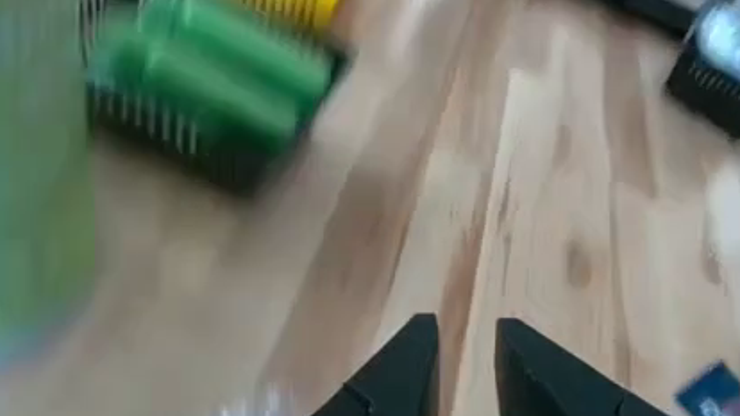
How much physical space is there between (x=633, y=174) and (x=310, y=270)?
284 mm

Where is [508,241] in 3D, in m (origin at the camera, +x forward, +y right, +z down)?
(0.350, 0.085, 0.021)

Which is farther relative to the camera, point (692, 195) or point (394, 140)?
point (692, 195)

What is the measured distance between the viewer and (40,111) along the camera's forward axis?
0.174m

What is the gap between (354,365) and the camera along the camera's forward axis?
0.264 metres

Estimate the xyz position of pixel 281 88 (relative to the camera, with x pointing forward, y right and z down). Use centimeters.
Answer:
(31.2, -4.5, -6.2)

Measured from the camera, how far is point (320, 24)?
44.4 centimetres

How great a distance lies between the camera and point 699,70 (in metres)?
0.512

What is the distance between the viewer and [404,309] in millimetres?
294

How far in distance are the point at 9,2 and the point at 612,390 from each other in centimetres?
15.7

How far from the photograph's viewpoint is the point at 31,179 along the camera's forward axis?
0.605ft

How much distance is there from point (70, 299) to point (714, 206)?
447 millimetres

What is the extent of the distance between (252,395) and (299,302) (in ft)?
0.174

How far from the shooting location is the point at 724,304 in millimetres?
366

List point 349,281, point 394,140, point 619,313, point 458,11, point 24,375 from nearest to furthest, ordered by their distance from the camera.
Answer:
point 24,375 < point 349,281 < point 619,313 < point 394,140 < point 458,11

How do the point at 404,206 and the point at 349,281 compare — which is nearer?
the point at 349,281

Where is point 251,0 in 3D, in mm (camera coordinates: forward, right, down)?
(439, -85, -150)

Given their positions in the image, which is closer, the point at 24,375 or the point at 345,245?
the point at 24,375

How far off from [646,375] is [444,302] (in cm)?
12.3

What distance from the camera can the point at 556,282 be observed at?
33.8 cm

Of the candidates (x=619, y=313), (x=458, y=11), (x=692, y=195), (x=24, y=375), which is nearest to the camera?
(x=24, y=375)

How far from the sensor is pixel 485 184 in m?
0.380

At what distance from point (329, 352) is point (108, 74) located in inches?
6.93
